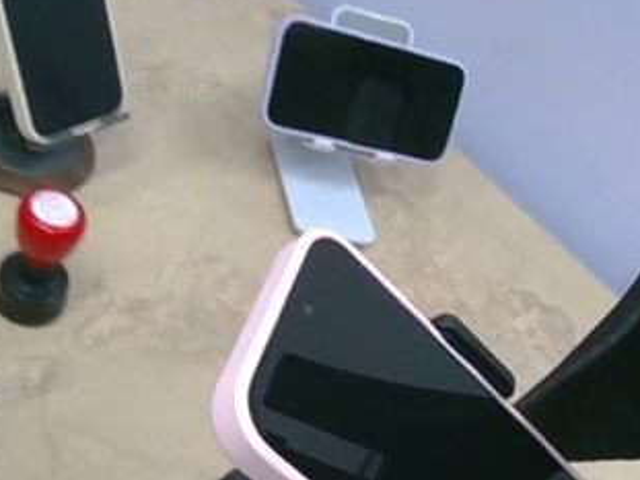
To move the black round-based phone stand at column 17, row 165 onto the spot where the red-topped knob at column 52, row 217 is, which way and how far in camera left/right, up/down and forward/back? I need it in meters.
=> 0.051 metres to the right, 0.050 metres down, 0.100 metres back.
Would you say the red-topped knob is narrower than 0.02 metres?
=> No.
